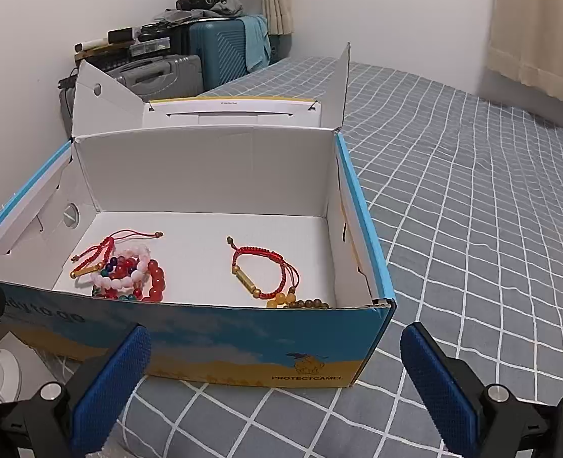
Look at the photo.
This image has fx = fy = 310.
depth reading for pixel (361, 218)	21.3cm
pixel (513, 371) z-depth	21.8cm
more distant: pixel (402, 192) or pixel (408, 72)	pixel (408, 72)
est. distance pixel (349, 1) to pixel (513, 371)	134.1cm
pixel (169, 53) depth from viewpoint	92.9cm
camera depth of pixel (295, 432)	19.5cm
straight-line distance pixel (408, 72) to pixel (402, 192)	89.2cm
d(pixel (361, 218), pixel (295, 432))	16.5cm
